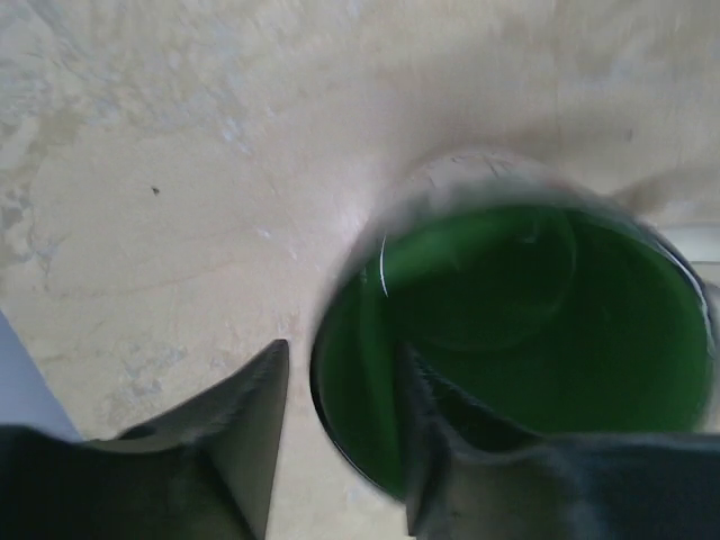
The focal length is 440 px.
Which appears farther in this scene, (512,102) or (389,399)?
(512,102)

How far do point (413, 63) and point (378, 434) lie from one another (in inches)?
6.15

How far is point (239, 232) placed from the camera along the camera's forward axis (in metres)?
0.239

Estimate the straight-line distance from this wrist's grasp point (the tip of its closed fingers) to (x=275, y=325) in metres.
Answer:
0.114

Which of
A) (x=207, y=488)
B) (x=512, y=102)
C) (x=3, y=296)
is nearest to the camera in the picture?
(x=207, y=488)

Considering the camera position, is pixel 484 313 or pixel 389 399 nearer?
pixel 389 399

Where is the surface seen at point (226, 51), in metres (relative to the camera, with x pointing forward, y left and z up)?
(0.209, 0.067, 0.107)

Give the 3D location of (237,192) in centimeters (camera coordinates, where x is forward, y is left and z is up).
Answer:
(23.2, 6.8, 4.3)

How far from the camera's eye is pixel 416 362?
11.6 centimetres

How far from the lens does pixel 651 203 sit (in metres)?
0.191

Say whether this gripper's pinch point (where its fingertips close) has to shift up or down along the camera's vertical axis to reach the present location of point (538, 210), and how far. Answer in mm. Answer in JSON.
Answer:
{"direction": "up", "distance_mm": 52}

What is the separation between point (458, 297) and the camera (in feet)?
0.666

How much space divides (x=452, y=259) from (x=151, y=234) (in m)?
0.173

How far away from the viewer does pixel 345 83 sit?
20.3 centimetres

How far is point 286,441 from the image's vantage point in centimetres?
28.0

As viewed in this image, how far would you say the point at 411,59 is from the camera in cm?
19.3

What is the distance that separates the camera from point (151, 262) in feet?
0.847

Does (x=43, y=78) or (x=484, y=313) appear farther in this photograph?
(x=43, y=78)

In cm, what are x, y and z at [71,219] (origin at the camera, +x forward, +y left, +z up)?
(26.1, 17.7, 3.2)

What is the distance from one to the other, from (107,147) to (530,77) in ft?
0.724

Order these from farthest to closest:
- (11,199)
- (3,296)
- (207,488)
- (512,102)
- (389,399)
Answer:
1. (3,296)
2. (11,199)
3. (512,102)
4. (389,399)
5. (207,488)

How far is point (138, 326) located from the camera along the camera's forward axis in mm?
276

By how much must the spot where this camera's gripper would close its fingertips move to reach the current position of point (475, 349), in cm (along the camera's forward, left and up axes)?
(4.6, -5.7, -0.9)

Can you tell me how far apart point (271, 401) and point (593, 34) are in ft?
0.611

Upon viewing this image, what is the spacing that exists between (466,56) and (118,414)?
31.4 cm

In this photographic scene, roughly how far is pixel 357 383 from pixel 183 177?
163 millimetres

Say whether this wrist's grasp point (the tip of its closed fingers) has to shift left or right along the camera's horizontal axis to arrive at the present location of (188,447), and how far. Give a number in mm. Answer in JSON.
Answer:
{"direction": "left", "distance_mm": 17}
